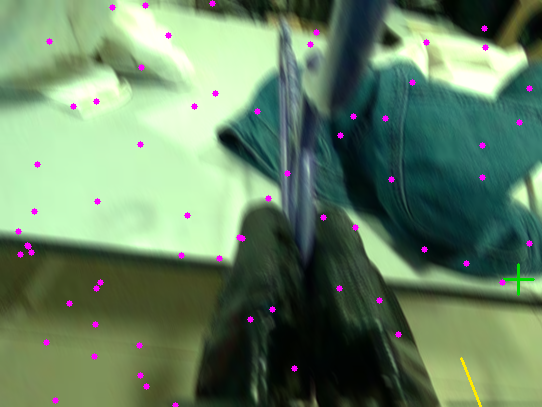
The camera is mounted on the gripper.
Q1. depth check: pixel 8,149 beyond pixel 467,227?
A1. yes

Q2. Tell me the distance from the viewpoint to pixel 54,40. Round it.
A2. approximately 13 in

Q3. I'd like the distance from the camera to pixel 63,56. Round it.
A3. approximately 14 in

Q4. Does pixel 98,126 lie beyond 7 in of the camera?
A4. yes

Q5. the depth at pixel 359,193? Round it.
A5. approximately 11 in

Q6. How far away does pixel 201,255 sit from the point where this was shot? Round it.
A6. approximately 9 in

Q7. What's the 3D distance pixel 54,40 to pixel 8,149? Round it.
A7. approximately 5 in

